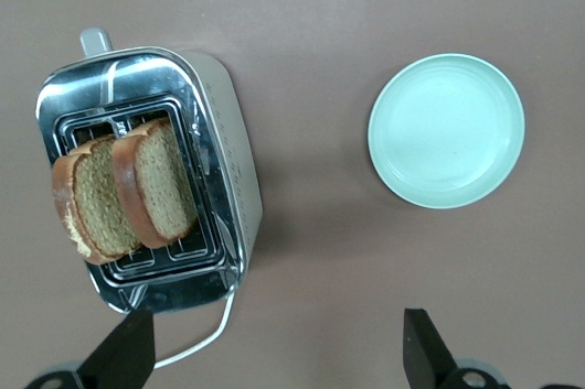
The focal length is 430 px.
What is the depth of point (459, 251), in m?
0.597
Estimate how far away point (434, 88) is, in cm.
54.1
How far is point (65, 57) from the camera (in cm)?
53.5
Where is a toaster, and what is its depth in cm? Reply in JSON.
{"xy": [110, 92], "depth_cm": 36.4}
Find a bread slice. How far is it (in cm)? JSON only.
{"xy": [155, 195], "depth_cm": 35.9}
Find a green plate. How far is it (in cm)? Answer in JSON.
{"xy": [447, 119], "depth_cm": 55.0}
